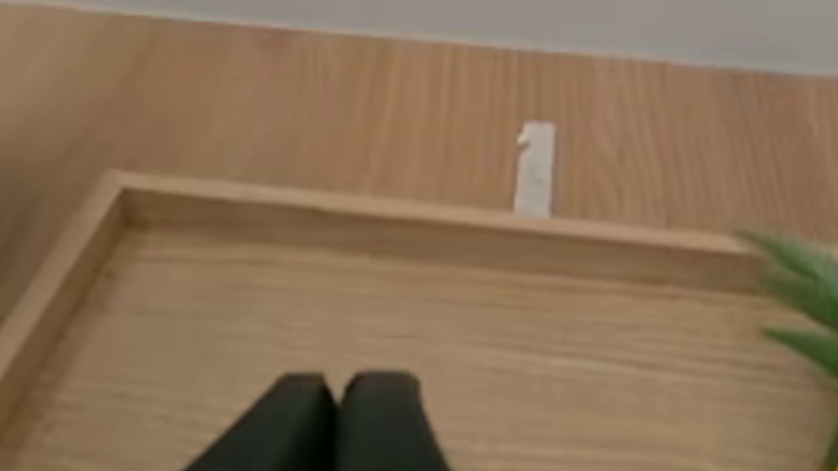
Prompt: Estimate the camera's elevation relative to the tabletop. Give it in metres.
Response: 0.233

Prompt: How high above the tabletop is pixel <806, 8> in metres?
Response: 0.029

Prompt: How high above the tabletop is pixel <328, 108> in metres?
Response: 0.000

